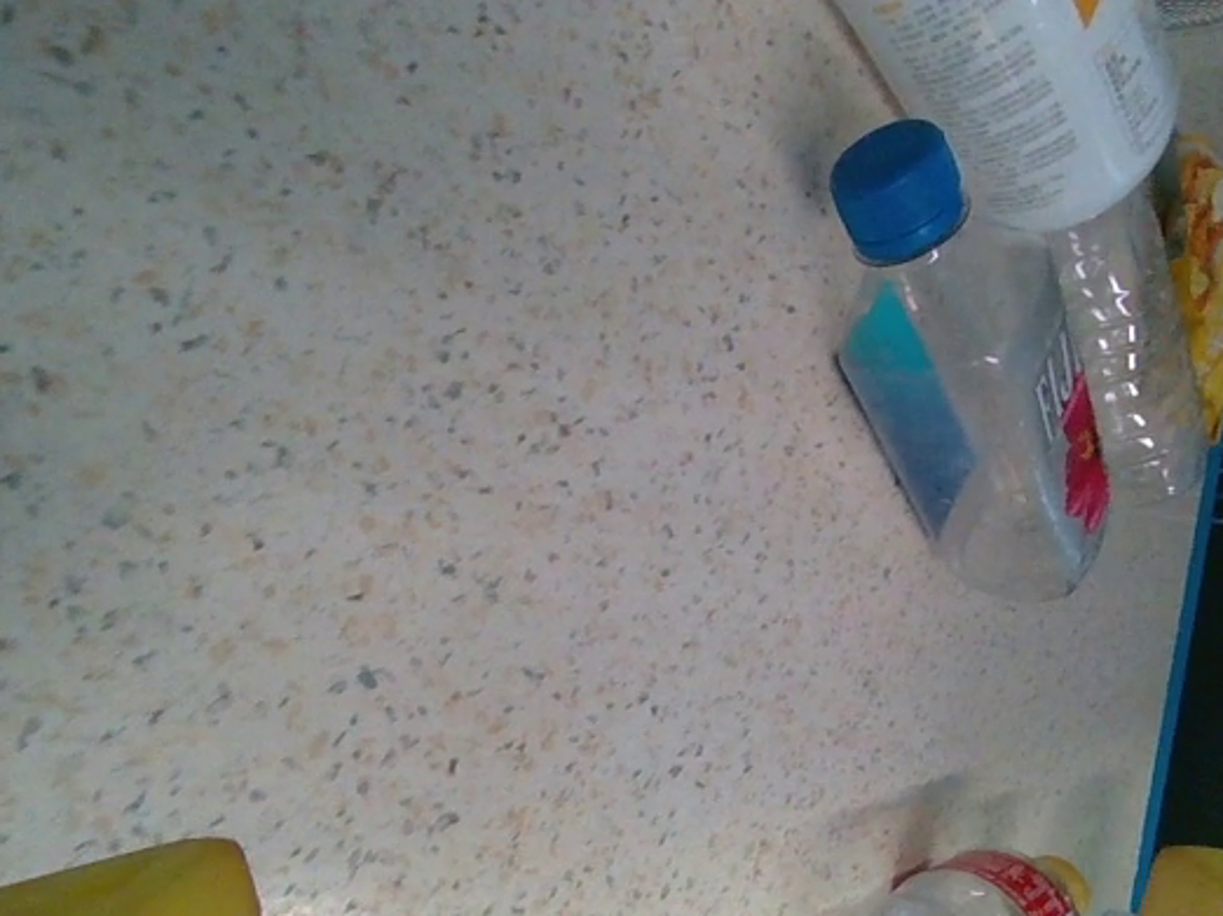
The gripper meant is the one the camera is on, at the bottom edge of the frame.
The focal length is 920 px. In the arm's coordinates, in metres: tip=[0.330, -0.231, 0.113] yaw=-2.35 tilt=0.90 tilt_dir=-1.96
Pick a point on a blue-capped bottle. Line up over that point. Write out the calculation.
Blue-capped bottle: pixel (975, 397)
Spot straight below the gripper: (261, 689)
Gap right in the image ≈ 0.174 m
Gap up in the image ≈ 0.051 m
Image right, in the arm's axes = (cos(yaw), sin(yaw)) = (cos(-2.35), sin(-2.35)) = (-0.703, -0.711)
Image up, in the arm's axes = (-sin(yaw), cos(yaw)) = (0.711, -0.703)
Move = gap right · image right + gap up · image up = 0.174 · (-0.703, -0.711) + 0.051 · (0.711, -0.703) = (-0.086, -0.160) m
Goal = tip + move = (0.330, -0.231) + (-0.086, -0.160) = (0.244, -0.391) m
Length of the move = √((-0.086)² + (-0.160)²) = 0.182 m
Lined up before moving (within 0.02 m)? 0.182 ≥ 0.02, so no
